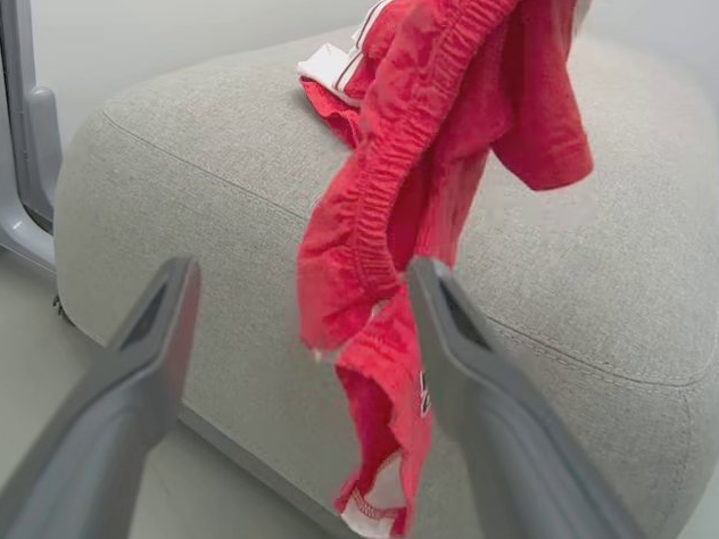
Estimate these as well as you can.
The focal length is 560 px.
Question: Tell me if the spot at (199, 166) is nearer to the camera than 80 cm.
[A] No [B] Yes
Answer: B

Question: Tell me if the spot at (633, 436) is nearer to the camera than 20 cm.
[A] Yes [B] No
Answer: B

Question: Tell me if the spot at (310, 433) is nearer to the camera than 20 cm.
[A] No [B] Yes
Answer: A

Question: Tell me if the spot at (571, 279) is nearer to the camera than 89 cm.
[A] No [B] Yes
Answer: B

Question: Tell me if the spot at (482, 143) is nearer to the camera than 11 cm.
[A] No [B] Yes
Answer: A

Question: Tell me if the spot at (179, 307) is nearer to the camera than 4.3 cm.
[A] No [B] Yes
Answer: A

Question: How far is the spot at (323, 88) from where the picture was taken?
[A] 74.0 cm [B] 118.4 cm [C] 46.2 cm
Answer: C

Question: Estimate how far the spot at (482, 143) lies from the spot at (310, 433) in the physical scene.
[A] 18.0 cm [B] 27.7 cm [C] 65.5 cm [D] 42.6 cm
Answer: B

